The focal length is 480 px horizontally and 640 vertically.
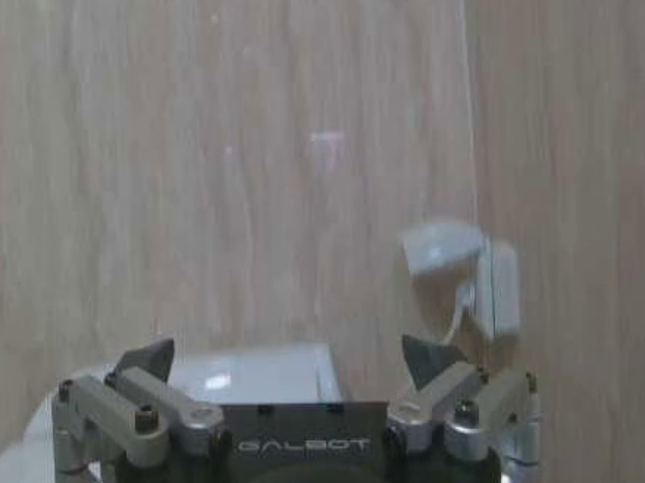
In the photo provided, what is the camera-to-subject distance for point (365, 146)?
826 mm

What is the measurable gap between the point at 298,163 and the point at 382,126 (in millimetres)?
150

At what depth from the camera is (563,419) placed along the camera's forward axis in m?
0.621

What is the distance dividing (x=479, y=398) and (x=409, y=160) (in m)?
0.689

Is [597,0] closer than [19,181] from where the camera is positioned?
Yes

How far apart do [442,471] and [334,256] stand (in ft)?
2.284

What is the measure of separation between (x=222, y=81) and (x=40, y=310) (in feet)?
1.497

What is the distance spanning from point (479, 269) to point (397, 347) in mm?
194

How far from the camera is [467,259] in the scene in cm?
72.6

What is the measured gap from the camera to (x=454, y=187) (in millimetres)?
835

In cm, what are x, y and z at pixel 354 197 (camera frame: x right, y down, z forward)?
(5.1, -5.7, 83.1)

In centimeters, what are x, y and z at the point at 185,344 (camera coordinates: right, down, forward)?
(-24.5, 13.7, 83.7)

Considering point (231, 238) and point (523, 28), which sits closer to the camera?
point (523, 28)

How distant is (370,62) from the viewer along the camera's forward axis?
0.817m

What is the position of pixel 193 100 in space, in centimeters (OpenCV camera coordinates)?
(-22.8, -18.5, 80.9)

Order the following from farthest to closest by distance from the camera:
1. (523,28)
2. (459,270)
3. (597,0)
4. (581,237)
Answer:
(459,270), (523,28), (581,237), (597,0)

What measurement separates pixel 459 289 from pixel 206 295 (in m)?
0.418

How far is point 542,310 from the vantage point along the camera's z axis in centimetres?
64.7

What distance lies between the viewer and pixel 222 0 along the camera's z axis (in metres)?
0.800

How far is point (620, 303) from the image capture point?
0.486m

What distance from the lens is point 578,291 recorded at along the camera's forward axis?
560 mm

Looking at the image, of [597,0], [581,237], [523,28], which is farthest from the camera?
[523,28]
